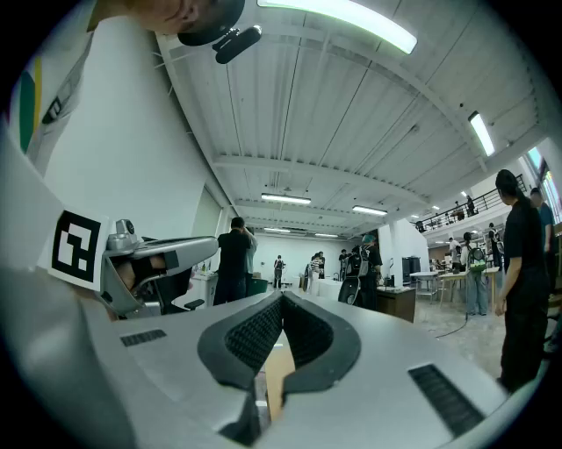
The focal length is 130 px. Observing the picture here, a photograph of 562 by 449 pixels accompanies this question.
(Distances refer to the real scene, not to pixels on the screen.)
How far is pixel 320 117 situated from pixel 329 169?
107.8 cm

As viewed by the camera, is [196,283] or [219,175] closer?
[196,283]

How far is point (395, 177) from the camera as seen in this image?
2.264 m

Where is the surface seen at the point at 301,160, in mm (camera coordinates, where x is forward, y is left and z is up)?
(2260, -348, 1208)

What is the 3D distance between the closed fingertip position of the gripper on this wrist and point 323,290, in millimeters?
4101

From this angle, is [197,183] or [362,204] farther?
[362,204]

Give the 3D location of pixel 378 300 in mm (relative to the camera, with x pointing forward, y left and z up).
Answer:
(1435, -1297, -1011)

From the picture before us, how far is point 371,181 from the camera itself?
2.451 meters

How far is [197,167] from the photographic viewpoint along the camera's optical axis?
1999mm

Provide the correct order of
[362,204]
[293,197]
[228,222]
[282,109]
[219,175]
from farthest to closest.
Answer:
[228,222] > [362,204] > [293,197] > [219,175] > [282,109]

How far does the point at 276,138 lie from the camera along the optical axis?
6.041 ft

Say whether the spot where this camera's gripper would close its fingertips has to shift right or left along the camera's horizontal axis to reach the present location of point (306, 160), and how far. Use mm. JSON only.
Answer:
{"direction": "right", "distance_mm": 435}

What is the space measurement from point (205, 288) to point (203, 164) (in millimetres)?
2193

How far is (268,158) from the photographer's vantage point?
227.7 centimetres

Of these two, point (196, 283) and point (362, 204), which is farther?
point (362, 204)

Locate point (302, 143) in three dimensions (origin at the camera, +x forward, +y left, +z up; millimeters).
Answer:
(1896, -317, 1317)

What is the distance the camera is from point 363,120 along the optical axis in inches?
52.55

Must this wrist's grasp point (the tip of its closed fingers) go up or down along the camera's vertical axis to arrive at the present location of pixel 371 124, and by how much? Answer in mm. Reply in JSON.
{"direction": "up", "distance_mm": 1456}

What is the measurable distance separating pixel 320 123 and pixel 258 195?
100.23 inches

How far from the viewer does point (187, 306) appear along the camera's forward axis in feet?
2.965

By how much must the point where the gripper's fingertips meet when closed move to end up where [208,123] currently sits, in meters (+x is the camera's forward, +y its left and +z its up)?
(1.432, 1.100, 1.598)

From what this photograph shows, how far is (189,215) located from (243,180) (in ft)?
4.899

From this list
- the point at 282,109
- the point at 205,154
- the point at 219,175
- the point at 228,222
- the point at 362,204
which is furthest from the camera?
the point at 228,222

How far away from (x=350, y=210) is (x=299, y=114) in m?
3.448

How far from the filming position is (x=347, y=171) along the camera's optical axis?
94.29 inches

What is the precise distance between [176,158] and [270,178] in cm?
185.9

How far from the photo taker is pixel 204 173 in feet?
7.358
